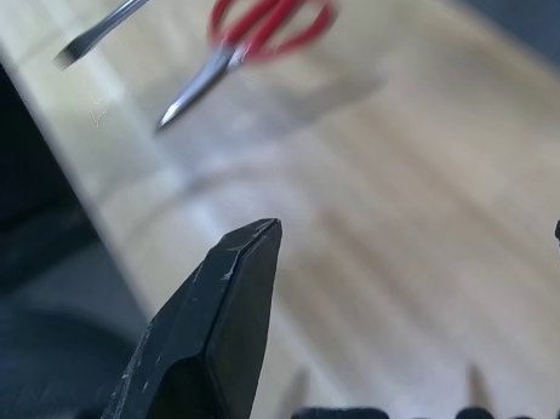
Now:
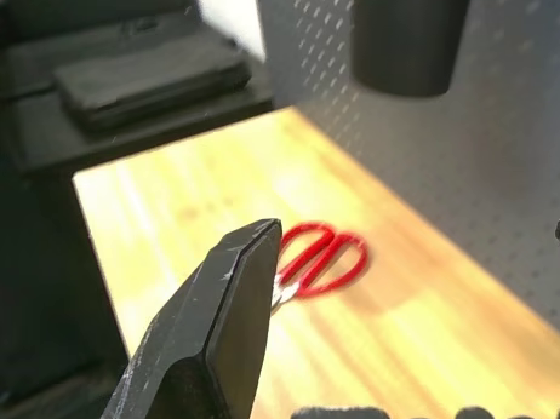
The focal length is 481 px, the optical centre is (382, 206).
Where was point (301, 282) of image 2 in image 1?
[248, 45]
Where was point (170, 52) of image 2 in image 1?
out of view
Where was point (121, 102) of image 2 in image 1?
out of view
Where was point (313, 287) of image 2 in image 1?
[265, 49]
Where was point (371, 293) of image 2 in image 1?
[336, 50]
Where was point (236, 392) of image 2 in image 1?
on the gripper
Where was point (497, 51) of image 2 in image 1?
out of view
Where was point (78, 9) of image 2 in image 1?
out of view
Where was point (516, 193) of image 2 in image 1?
out of view
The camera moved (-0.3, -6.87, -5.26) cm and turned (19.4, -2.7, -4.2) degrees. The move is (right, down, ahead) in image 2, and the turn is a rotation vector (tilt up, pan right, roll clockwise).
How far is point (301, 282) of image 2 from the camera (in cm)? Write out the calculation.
In image 1: (248, 45)
Lens distortion: small
Corrected for the turn = (248, 45) rotated by (-19.4, 2.7, 4.2) degrees = (284, 206)
Disparity in y = 206 − 282 = -76 px
Pixels from centre = 206 − 206 = 0 px
Depth = (focal length × move down − pixels from centre × move ahead) / disparity = (481 × (-6.87) − 0 × (-5.26)) / (-76) = (-3304.47 − 0) / (-76) = -3304.47 / (-76) = 43.5 cm
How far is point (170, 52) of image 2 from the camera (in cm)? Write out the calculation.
In image 1: out of view, so can't triangulate
Estimated depth ≈ 101.5 cm
